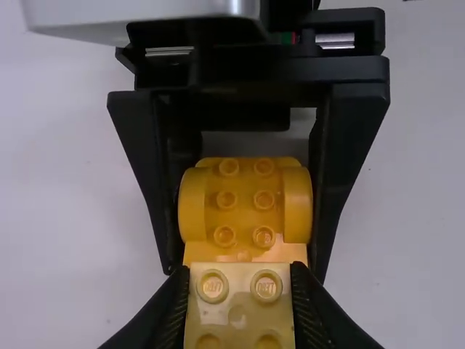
What 3D move, in the hand's own frame, puts the fingertips on the yellow block at [240, 308], in inches? Positive means right and up and forward.
Answer: [+0.0, +0.0, -0.4]
